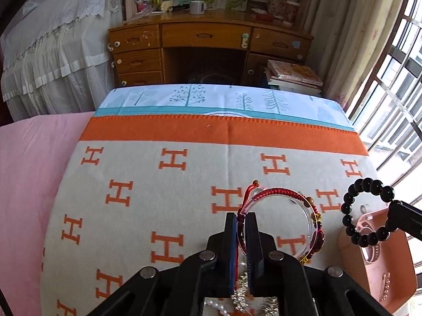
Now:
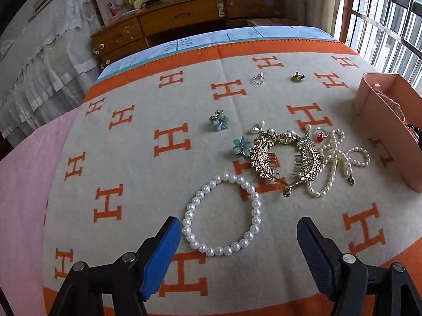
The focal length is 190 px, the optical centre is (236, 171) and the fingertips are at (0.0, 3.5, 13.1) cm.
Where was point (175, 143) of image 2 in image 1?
[170, 255]
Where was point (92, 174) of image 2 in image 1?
[91, 250]
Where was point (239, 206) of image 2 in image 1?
out of view
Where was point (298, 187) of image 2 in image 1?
out of view
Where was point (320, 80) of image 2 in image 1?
[319, 200]
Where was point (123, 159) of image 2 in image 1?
[121, 251]
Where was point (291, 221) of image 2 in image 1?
out of view
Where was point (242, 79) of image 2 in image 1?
[244, 189]
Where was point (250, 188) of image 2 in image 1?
out of view
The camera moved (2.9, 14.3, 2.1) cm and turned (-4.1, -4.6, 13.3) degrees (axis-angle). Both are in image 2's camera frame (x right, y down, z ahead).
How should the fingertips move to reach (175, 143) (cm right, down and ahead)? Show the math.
Match in image 1: (170, 255)
Lens distortion: too large to triangulate
Depth by eye ≈ 21.4 cm
Right of the camera ≈ -7.3 cm
Down from the camera ≈ -3.3 cm
Offset = (right, down, depth) - fingertips = (-7.3, -3.3, 21.4) - (0.0, 3.5, 13.1) = (-7.3, -6.8, 8.3) cm
If I closed now, would that point be between the fingertips? no
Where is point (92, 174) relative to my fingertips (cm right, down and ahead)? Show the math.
Match in image 1: (91, 250)
Lens distortion: too large to triangulate
Depth by eye ≈ 20.3 cm
Right of the camera ≈ -19.6 cm
Down from the camera ≈ 0.4 cm
Offset = (right, down, depth) - fingertips = (-19.6, 0.4, 20.3) - (0.0, 3.5, 13.1) = (-19.6, -3.1, 7.2) cm
If I closed now, would that point be between the fingertips? no
